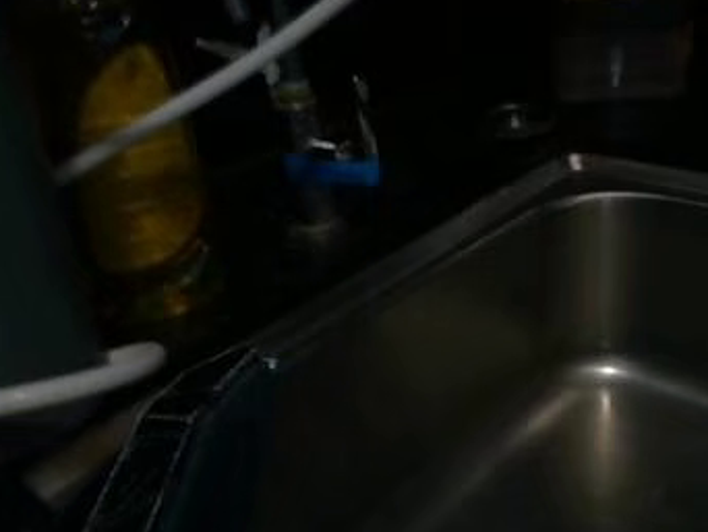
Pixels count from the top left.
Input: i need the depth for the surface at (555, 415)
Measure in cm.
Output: About 72.2 cm from the camera.
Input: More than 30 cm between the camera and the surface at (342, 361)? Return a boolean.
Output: True
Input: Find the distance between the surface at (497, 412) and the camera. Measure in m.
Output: Depth: 0.703 m.
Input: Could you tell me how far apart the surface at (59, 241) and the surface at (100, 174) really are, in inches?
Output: approx 3.2 in
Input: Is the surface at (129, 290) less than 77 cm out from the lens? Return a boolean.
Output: True
